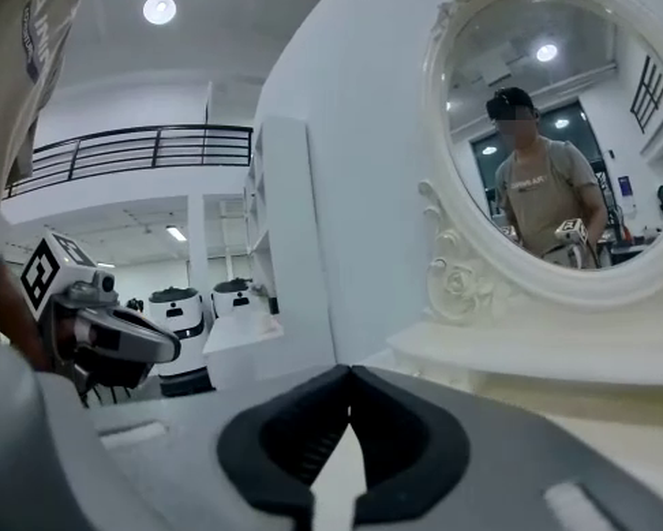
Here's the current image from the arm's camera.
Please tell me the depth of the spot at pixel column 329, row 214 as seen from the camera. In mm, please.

about 970 millimeters

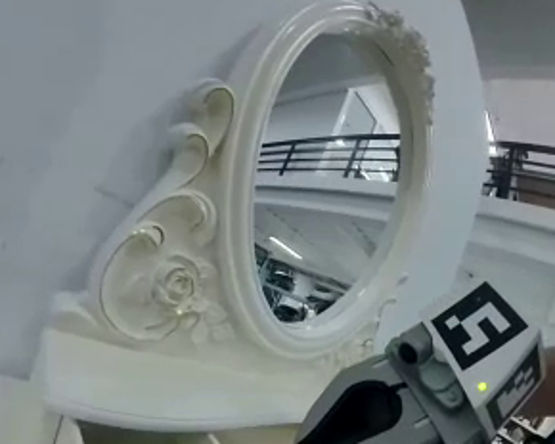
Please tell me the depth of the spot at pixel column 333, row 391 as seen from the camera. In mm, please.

about 229 millimeters

